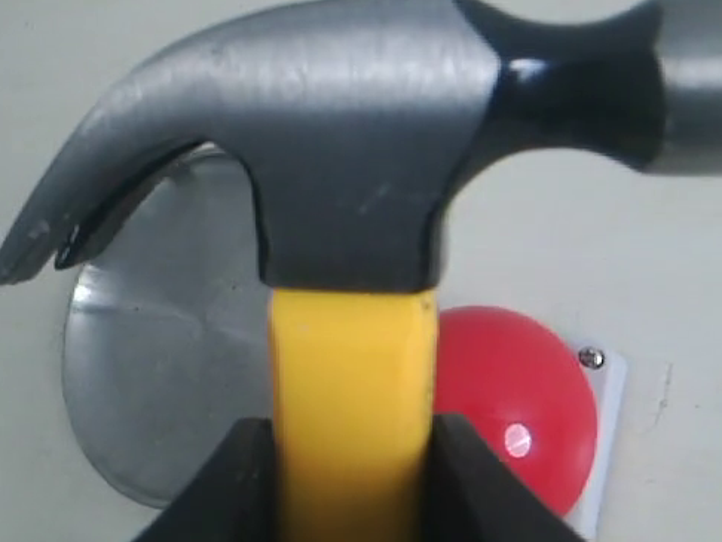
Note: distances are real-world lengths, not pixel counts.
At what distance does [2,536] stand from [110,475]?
0.131m

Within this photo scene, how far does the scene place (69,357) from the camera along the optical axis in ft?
1.491

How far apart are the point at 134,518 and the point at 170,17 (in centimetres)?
33.9

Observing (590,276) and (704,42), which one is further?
(590,276)

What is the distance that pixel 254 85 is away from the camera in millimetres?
82

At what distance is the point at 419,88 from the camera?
7.9 centimetres

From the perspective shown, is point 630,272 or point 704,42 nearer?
point 704,42

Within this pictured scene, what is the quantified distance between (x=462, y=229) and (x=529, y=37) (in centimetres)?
28.1

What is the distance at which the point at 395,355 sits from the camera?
90 millimetres

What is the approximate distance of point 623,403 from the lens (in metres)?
0.298

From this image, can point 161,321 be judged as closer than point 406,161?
No

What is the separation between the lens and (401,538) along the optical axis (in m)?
0.099

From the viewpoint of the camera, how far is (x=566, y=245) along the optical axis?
0.328m

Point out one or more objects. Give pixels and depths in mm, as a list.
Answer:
- red button (531,404): 260 mm
- plate (159,370): 429 mm

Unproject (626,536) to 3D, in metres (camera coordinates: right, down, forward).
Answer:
(0.102, 0.102, 0.287)

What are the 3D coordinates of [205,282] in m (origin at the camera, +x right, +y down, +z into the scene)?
(-0.092, 0.007, 0.431)

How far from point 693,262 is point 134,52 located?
41.1 cm

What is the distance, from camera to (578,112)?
0.251ft
